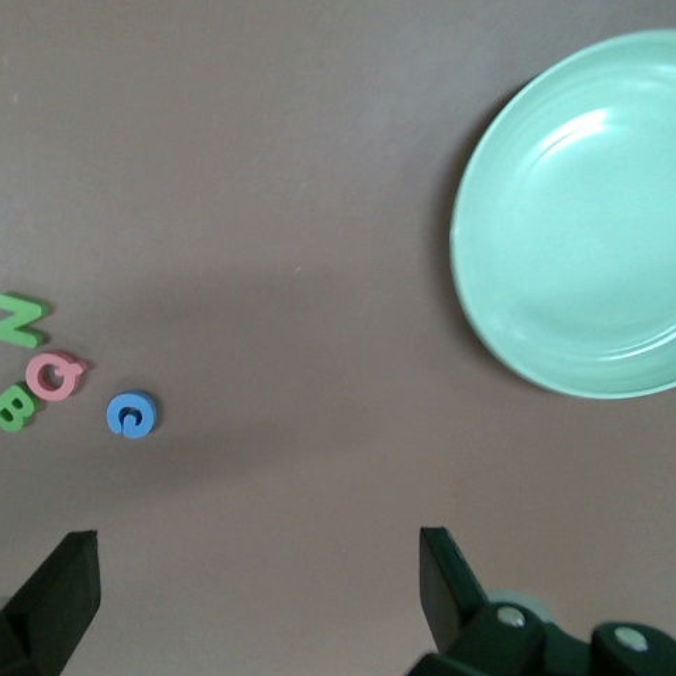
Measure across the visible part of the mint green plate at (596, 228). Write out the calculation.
Physical span ≈ 19.4 cm
Edge pixels: (596, 45), (596, 397)
Span in pixels = 397 - 45 = 352 px
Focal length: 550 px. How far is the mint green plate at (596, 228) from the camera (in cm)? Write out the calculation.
Depth = focal length × physical span / span in pixels = 550 × 19.4 / 352 = 30.3 cm
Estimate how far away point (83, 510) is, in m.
0.38
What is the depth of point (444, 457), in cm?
36.3
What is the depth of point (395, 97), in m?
0.31
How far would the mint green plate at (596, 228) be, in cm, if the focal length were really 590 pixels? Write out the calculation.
Depth = focal length × physical span / span in pixels = 590 × 19.4 / 352 = 32.5 cm
